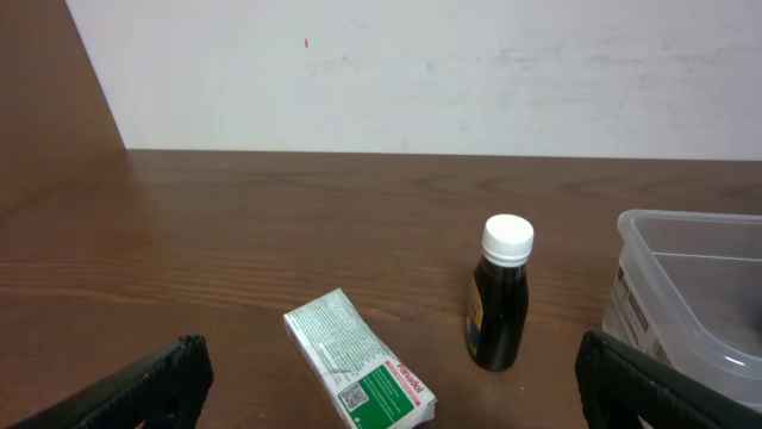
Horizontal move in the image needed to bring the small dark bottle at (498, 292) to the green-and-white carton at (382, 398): left.
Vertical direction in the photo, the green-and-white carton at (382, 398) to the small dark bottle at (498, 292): up.
